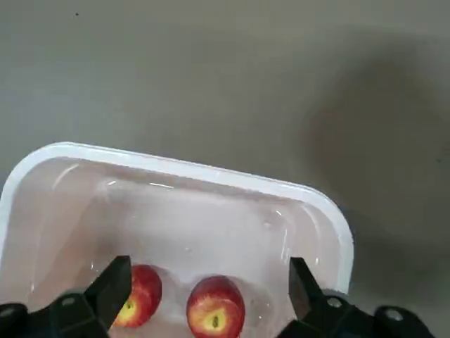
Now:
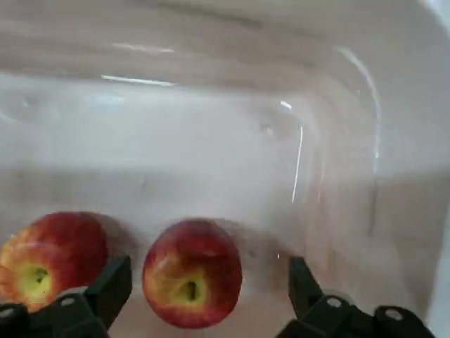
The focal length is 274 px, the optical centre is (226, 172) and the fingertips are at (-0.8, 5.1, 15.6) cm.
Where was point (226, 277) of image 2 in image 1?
[235, 315]
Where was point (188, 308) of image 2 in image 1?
[212, 332]
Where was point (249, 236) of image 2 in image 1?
[250, 290]
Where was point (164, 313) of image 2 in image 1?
[198, 334]
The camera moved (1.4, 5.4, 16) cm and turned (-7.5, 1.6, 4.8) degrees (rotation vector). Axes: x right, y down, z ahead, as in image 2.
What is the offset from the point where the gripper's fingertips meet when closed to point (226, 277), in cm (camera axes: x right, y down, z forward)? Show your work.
In image 1: (235, 315)
Lens distortion: small
Corrected for the turn = (235, 315) rotated by (7.5, -1.6, -4.8) degrees = (237, 271)
Parallax in x = 237 - 226 = 11 px
Pixels from centre = 237 - 226 = 11 px
Depth = (focal length · move right - pixels from centre · move ahead) / parallax = (274 · 1.4 - 11 · 16) / 11 = (383.6 - 176) / 11 = 207.6 / 11 = 18.9 cm
Right of the camera = (x - centre x) · depth / focal length = (226 - 226) · 18.9 / 274 = 0.0 cm
Down from the camera = (y - centre y) · depth / focal length = (277 - 172) · 18.9 / 274 = 7.2 cm
From the fingertips = (right, down, depth) - fingertips = (0.0, 7.2, 18.9) - (-0.8, 5.1, 15.6) = (0.8, 2.1, 3.3) cm
Between the fingers? no
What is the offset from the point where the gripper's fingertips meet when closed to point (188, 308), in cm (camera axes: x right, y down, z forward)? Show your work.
In image 1: (212, 332)
Lens distortion: small
Corrected for the turn = (212, 332) rotated by (7.5, -1.6, -4.8) degrees = (217, 288)
Parallax in x = 217 - 188 = 29 px
Pixels from centre = 217 - 226 = -9 px
Depth = (focal length · move right - pixels from centre · move ahead) / parallax = (274 · 1.4 - (-9) · 16) / 29 = (383.6 - (-144)) / 29 = 527.6 / 29 = 18.2 cm
Right of the camera = (x - centre x) · depth / focal length = (188 - 226) · 18.2 / 274 = -2.5 cm
Down from the camera = (y - centre y) · depth / focal length = (308 - 172) · 18.2 / 274 = 9.0 cm
From the fingertips = (right, down, depth) - fingertips = (-2.5, 9.0, 18.2) - (-0.8, 5.1, 15.6) = (-1.7, 3.9, 2.6) cm
Between the fingers? no
